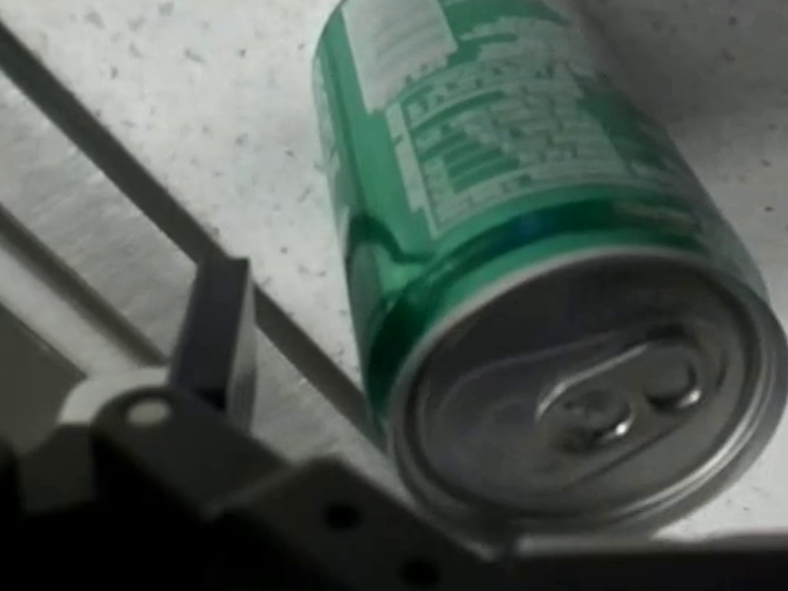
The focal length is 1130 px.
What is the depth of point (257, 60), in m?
0.24
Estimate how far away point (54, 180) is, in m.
0.25
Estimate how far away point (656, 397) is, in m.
0.15
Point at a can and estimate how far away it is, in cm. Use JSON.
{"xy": [576, 356], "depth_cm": 14.7}
